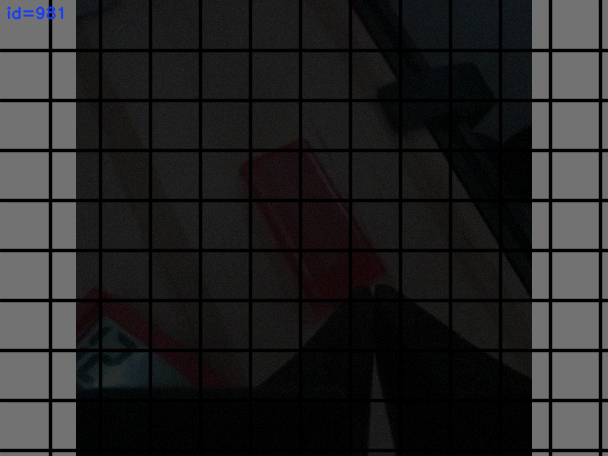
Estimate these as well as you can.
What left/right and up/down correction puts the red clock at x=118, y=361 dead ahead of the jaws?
Left by 0.09 m, then down by 0.04 m
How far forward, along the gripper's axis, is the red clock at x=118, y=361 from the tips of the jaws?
0.02 m
